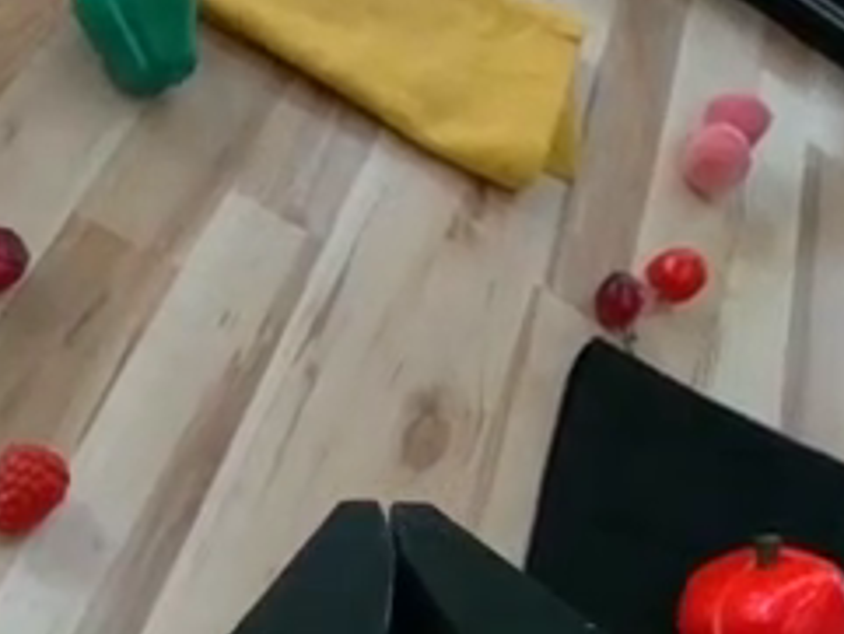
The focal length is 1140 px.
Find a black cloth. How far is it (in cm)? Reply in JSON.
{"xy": [670, 478], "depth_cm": 44.8}
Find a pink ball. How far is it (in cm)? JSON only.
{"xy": [719, 148], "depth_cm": 55.7}
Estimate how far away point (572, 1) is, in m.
0.604
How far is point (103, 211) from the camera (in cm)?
41.2
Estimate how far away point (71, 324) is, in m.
0.384
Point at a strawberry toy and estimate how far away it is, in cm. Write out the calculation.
Location: (26, 488)
Opposite edges: (4, 529), (45, 448)
Size in pixels = √((45 − 4)² + (529 − 448)²) = 91 px
True size ≈ 2.6 cm
Depth = focal length × true size / size in pixels = 1140 × 2.6 / 91 = 32.6 cm
